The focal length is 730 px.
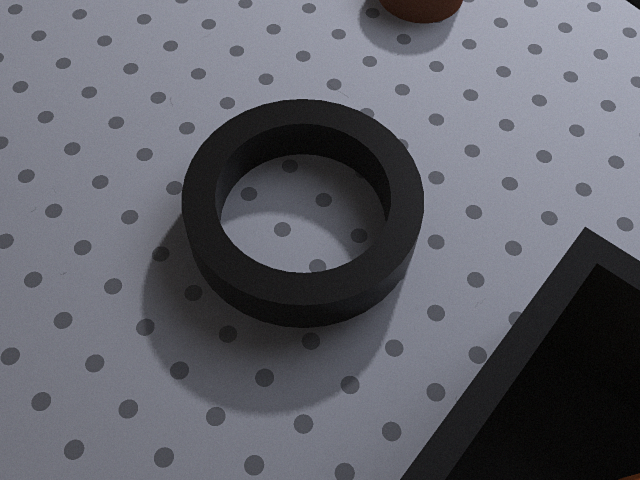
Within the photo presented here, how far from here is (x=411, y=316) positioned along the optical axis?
314mm

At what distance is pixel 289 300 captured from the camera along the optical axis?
290mm

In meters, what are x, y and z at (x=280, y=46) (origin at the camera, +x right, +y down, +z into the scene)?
(-0.021, -0.103, 0.387)

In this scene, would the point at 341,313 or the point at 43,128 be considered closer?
the point at 341,313

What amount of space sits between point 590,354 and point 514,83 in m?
0.157

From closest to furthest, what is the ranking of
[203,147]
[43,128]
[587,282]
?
[587,282], [203,147], [43,128]

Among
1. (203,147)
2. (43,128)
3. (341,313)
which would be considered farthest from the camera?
(43,128)

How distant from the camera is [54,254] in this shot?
0.324 m

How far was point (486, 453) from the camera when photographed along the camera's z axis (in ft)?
0.932

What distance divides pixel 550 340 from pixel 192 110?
7.95 inches

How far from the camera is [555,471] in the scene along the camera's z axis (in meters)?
0.281

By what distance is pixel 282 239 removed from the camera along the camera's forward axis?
0.331m

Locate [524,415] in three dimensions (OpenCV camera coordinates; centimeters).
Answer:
(8.2, 7.0, 29.2)

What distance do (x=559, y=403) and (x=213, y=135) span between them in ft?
0.613

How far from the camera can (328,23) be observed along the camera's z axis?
396mm

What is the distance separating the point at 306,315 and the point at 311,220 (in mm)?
55

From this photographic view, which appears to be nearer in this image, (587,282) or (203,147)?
(587,282)

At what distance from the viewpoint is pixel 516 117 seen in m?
0.368

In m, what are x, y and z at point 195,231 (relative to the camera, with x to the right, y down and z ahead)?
(-0.052, -0.004, 0.304)

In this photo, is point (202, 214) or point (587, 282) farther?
point (202, 214)

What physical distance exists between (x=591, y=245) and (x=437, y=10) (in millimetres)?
193

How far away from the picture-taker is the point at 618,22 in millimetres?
402
